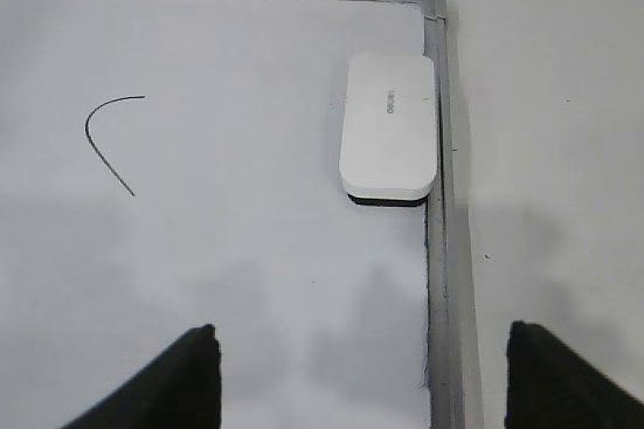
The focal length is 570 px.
The white eraser is approximately 0.061 meters in width.
